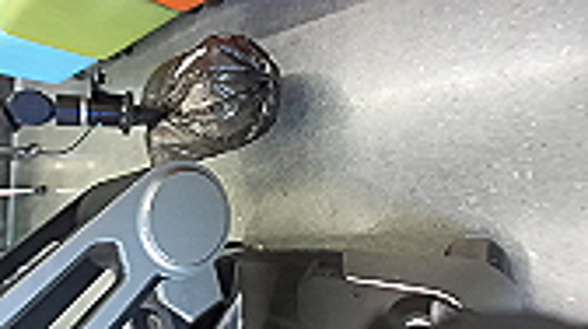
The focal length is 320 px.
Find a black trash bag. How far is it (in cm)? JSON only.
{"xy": [211, 89], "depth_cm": 63.7}
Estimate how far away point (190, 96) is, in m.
0.652
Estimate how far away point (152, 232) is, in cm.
32.3
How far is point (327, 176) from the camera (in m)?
0.726
